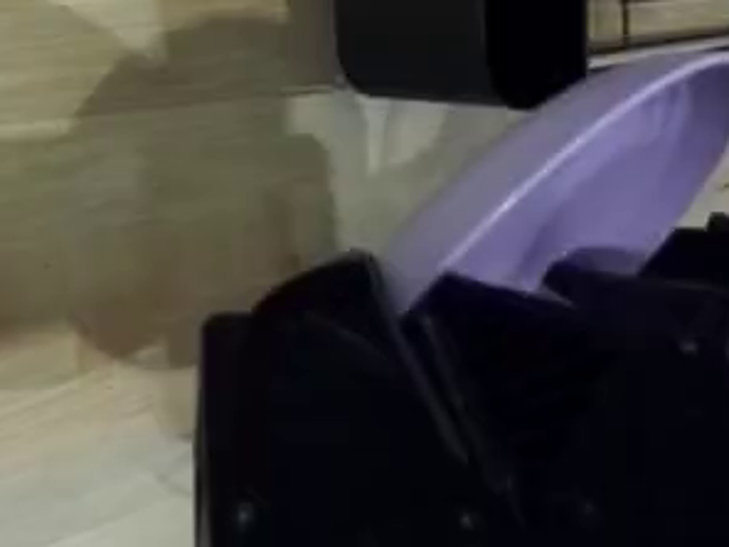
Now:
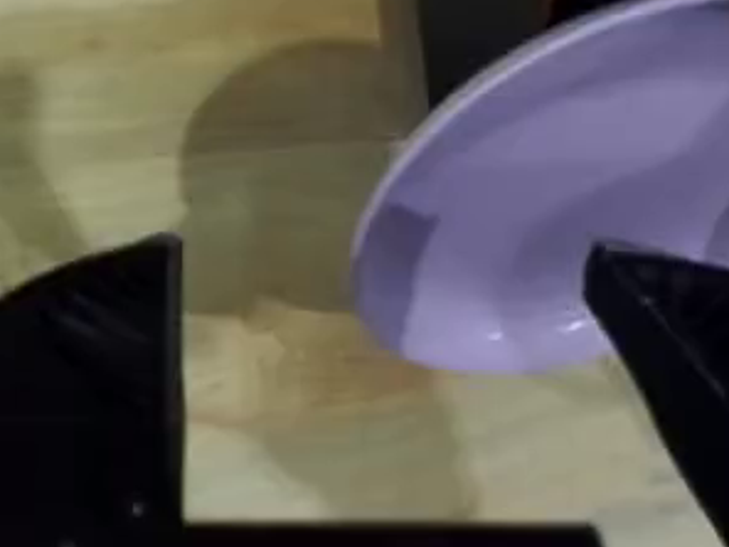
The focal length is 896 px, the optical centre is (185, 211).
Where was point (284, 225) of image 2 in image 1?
[177, 195]
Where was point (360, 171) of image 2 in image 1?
[259, 132]
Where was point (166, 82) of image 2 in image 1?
[44, 32]
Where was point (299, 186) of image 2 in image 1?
[193, 150]
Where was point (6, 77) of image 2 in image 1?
out of view
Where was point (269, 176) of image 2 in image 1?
[161, 140]
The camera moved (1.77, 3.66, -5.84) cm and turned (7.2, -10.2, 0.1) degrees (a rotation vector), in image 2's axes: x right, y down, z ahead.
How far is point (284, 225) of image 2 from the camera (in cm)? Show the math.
Same point in image 1: (177, 195)
Lens distortion: small
Corrected for the turn = (177, 195) rotated by (-7.2, 10.2, -0.1) degrees = (339, 309)
Disparity in y = 309 − 225 = 84 px
Pixels from centre = 309 − 211 = 98 px
Depth = (focal length × move down − pixels from centre × move ahead) ÷ disparity = (896 × 3.66 − 98 × (-5.84)) ÷ 84 = (3279.36 − (-572.32)) ÷ 84 = 3851.68 ÷ 84 = 45.9 cm
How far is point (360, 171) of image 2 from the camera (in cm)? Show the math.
Same point in image 1: (259, 132)
Lens distortion: small
Corrected for the turn = (259, 132) rotated by (-7.2, 10.2, -0.1) degrees = (423, 244)
Disparity in y = 244 − 171 = 73 px
Pixels from centre = 244 − 211 = 33 px
Depth = (focal length × move down − pixels from centre × move ahead) ÷ disparity = (896 × 3.66 − 33 × (-5.84)) ÷ 73 = (3279.36 − (-192.72)) ÷ 73 = 3472.08 ÷ 73 = 47.6 cm
